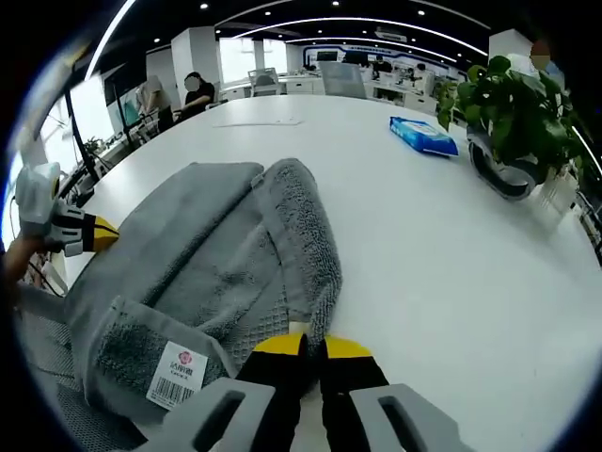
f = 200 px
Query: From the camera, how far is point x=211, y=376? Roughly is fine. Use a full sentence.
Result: The estimated depth of point x=211, y=376 from the camera is 9cm.
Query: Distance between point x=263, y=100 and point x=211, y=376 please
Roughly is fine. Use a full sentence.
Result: The estimated distance from point x=211, y=376 to point x=263, y=100 is 104cm.
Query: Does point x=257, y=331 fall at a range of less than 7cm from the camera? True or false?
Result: False
